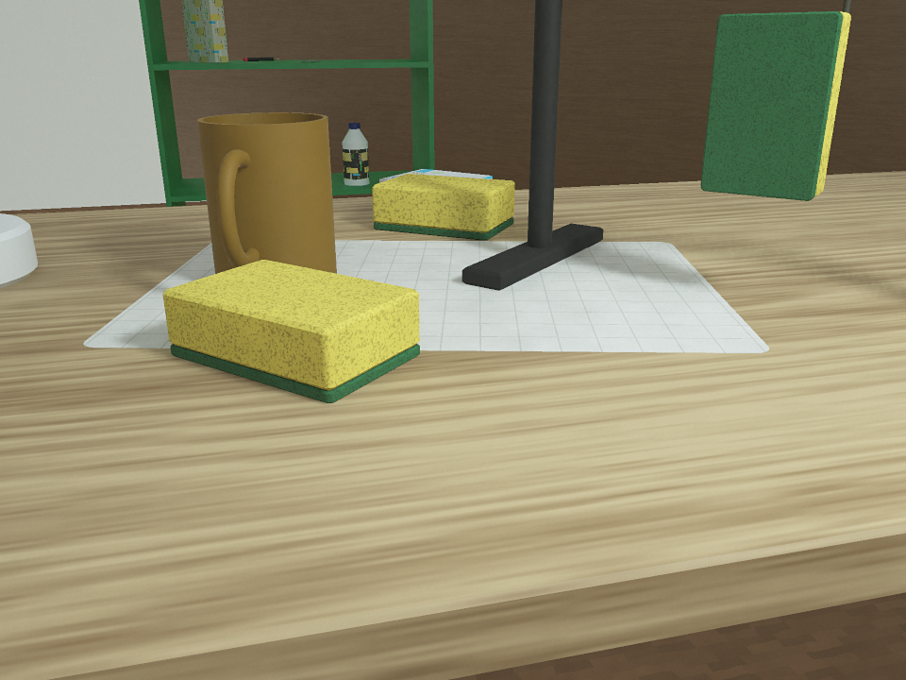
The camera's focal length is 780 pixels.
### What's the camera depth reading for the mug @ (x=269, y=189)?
18.9 in.

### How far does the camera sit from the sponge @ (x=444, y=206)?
25.2 in.

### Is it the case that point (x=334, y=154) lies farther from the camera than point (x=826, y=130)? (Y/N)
Y.

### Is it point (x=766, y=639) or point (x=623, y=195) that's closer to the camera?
Point (x=623, y=195).

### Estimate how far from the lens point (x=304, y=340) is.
13.7 in.

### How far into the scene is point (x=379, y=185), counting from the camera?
25.9 in.

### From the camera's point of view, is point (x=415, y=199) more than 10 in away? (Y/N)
Y.

